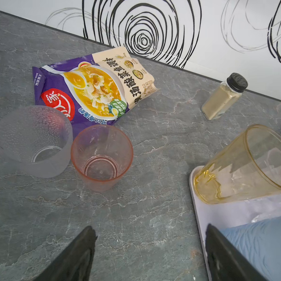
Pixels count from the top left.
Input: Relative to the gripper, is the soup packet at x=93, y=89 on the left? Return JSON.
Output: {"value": true}
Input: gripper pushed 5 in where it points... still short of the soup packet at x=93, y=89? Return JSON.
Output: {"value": true}
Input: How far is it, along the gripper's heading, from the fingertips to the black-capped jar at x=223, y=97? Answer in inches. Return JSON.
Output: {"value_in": 11.5}
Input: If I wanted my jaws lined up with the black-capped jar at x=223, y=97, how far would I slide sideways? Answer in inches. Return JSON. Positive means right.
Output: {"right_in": 6.5}
